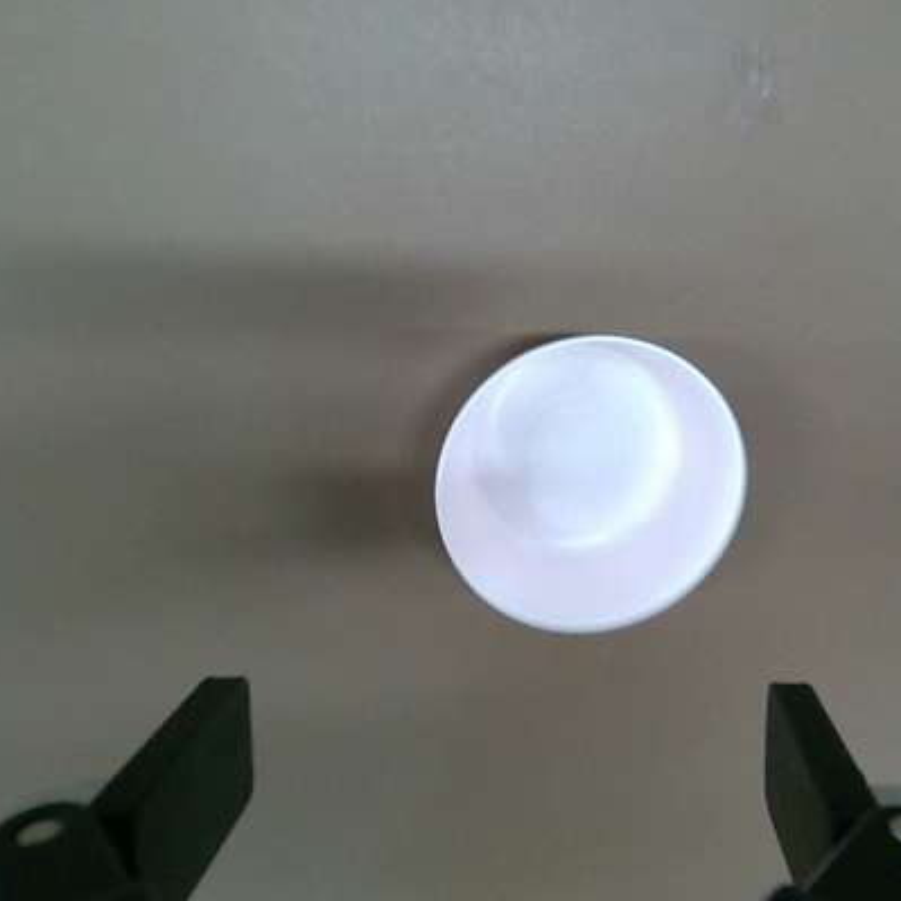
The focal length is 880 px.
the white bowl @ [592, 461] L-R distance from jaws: 0.8 inches right
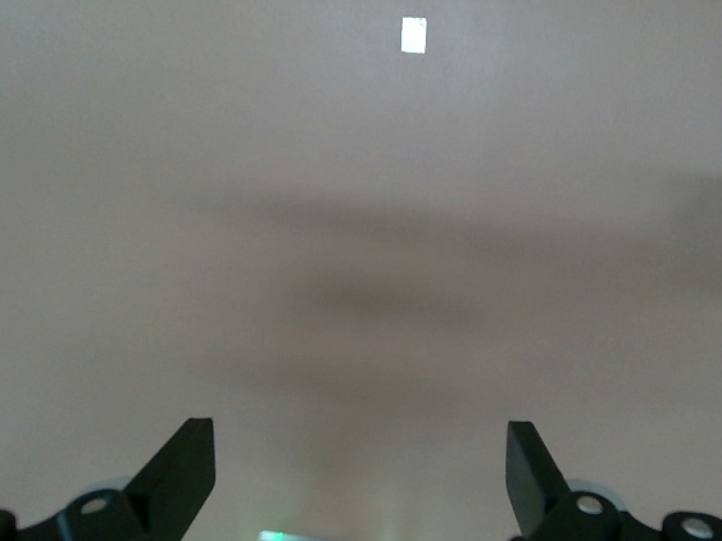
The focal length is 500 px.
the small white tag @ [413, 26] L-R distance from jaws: 1.2 inches right
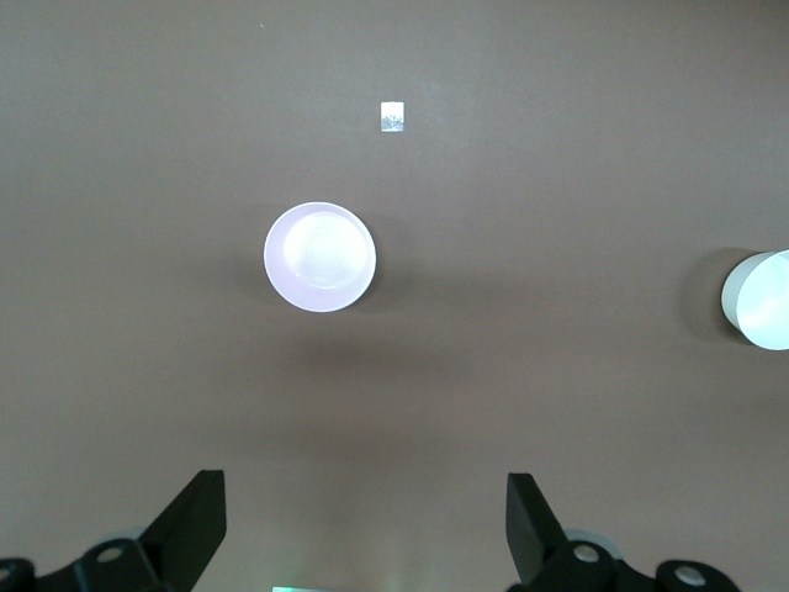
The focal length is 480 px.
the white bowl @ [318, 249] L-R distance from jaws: 3.3 inches left
